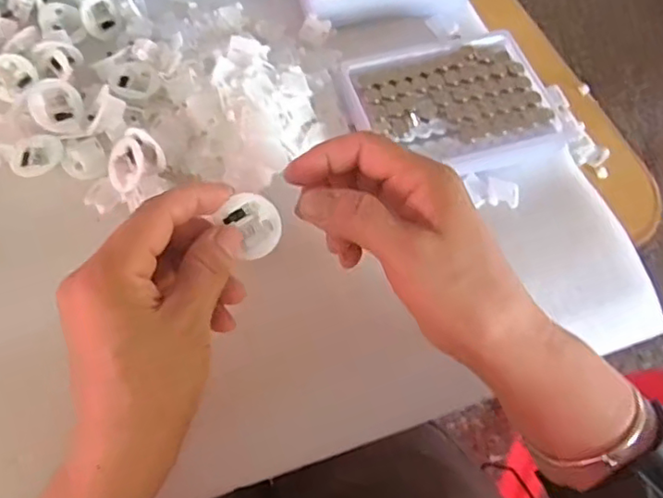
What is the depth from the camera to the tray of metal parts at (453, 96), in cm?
40.0
